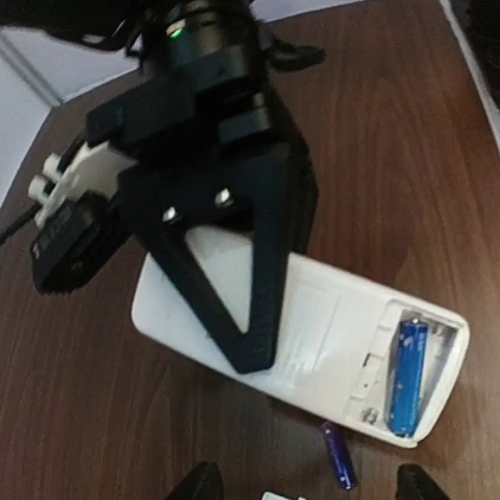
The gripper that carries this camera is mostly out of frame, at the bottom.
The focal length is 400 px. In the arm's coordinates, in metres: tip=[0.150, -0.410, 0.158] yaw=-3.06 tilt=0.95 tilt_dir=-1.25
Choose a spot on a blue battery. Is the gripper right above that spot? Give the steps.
Blue battery: at (414, 332)
Where the gripper would land: (384, 473)
Offset right in the picture ≈ 0.027 m
Offset up in the picture ≈ 0.051 m
Picture right, in the arm's axes = (cos(yaw), sin(yaw)) = (cos(-3.06), sin(-3.06)) = (-0.997, -0.082)
Picture up, in the arm's axes = (-sin(yaw), cos(yaw)) = (0.082, -0.997)
Move = offset right × picture right + offset up × picture up = 0.027 × (-0.997, -0.082) + 0.051 × (0.082, -0.997) = (-0.023, -0.053) m
Target = tip + move = (0.150, -0.410) + (-0.023, -0.053) = (0.127, -0.463) m
Distance to move = √((-0.023)² + (-0.053)²) = 0.058 m
Lined up (within 0.02 m)? 0.058 ≥ 0.02, so no
